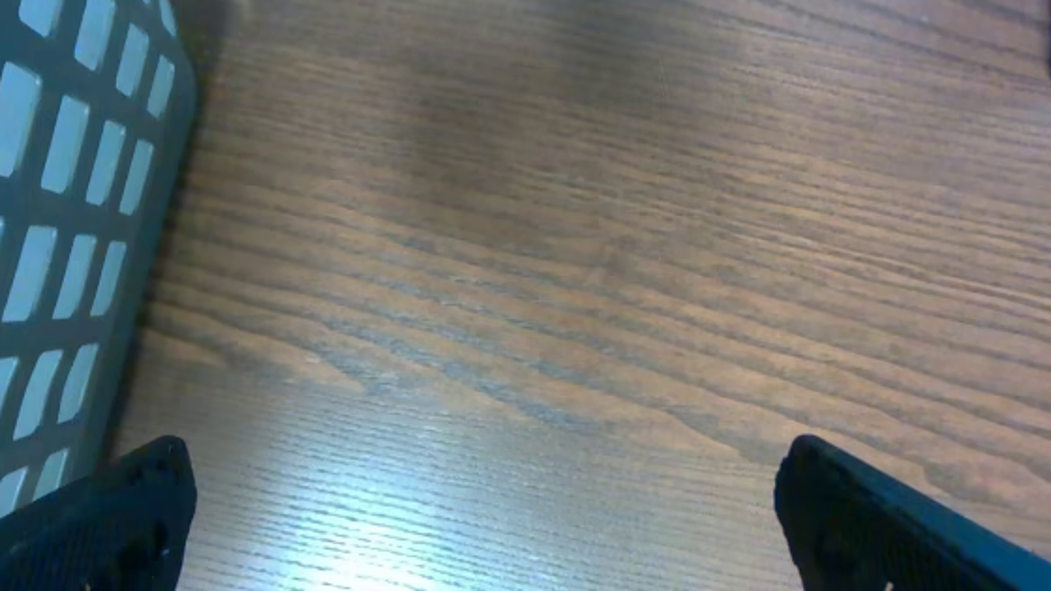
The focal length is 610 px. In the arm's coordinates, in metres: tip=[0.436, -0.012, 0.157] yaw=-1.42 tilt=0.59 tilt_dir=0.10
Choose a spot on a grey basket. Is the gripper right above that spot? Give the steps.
Grey basket: at (38, 81)
Going straight down, the gripper lands at: (467, 386)
Error right in the image: about -0.108 m
Error up in the image: about 0.082 m
Image right, in the arm's axes = (cos(yaw), sin(yaw)) = (cos(-1.42), sin(-1.42)) = (0.150, -0.989)
Image up, in the arm's axes = (-sin(yaw), cos(yaw)) = (0.989, 0.150)
Move = error right * image right + error up * image up = -0.108 * (0.150, -0.989) + 0.082 * (0.989, 0.150) = (0.065, 0.119) m
Target = tip + move = (0.436, -0.012) + (0.065, 0.119) = (0.501, 0.107) m
Distance to move = sqrt(0.065^2 + 0.119^2) = 0.136 m
Lined up (within 0.02 m)? 0.136 >= 0.02, so no
